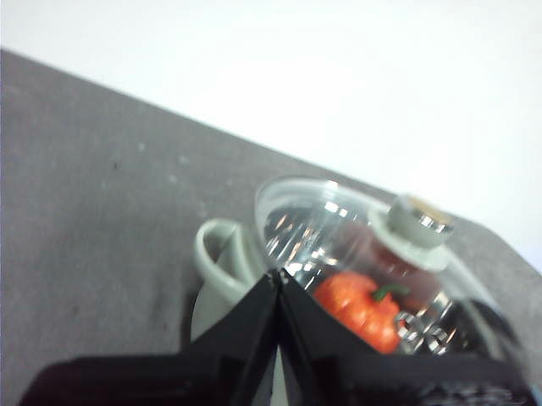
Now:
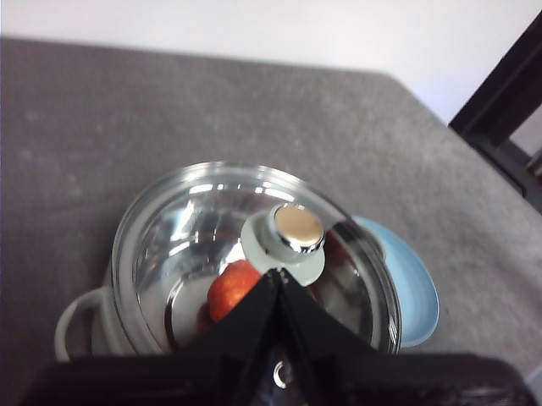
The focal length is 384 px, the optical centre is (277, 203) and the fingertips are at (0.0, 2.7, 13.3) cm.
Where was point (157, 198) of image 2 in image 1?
[282, 194]
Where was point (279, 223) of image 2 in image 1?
[409, 202]
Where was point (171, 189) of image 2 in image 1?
[296, 191]
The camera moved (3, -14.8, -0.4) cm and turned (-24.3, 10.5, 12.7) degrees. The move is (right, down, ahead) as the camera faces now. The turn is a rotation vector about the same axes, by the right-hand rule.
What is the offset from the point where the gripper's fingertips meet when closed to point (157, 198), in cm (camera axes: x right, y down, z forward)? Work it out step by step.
Match in image 1: (282, 194)
Lens distortion: small
Corrected for the turn = (282, 194) rotated by (24.3, -10.5, -12.7) degrees = (185, 26)
Parallax in y = 26 - 198 = -172 px
Pixels from centre = 26 - 203 = -177 px
Depth = (focal length · move down - pixels from centre · move ahead) / parallax = (384 · (-14.8) - (-177) · (-0.4)) / (-172) = (-5683.2 - 70.8) / (-172) = -5754 / (-172) = 33.5 cm
Right of the camera = (x - centre x) · depth / focal length = (157 - 277) · 33.5 / 384 = -10.5 cm
Down from the camera = (y - centre y) · depth / focal length = (198 - 203) · 33.5 / 384 = -0.4 cm
From the fingertips = (right, down, depth) - fingertips = (-10.5, -0.4, 33.5) - (0.0, 2.7, 13.3) = (-10.5, -3.1, 20.2) cm
Between the fingers? no
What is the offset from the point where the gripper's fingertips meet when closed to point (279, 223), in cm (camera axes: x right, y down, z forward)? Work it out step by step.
Match in image 1: (409, 202)
Lens distortion: small
Corrected for the turn = (409, 202) rotated by (24.3, -10.5, -12.7) degrees = (321, 9)
Parallax in y = 9 - 223 = -214 px
Pixels from centre = 9 - 203 = -194 px
Depth = (focal length · move down - pixels from centre · move ahead) / parallax = (384 · (-14.8) - (-194) · (-0.4)) / (-214) = (-5683.2 - 77.6) / (-214) = -5760.8 / (-214) = 26.9 cm
Right of the camera = (x - centre x) · depth / focal length = (279 - 277) · 26.9 / 384 = 0.1 cm
Down from the camera = (y - centre y) · depth / focal length = (223 - 203) · 26.9 / 384 = 1.4 cm
From the fingertips = (right, down, depth) - fingertips = (0.1, 1.4, 26.9) - (0.0, 2.7, 13.3) = (0.1, -1.3, 13.6) cm
Between the fingers? no
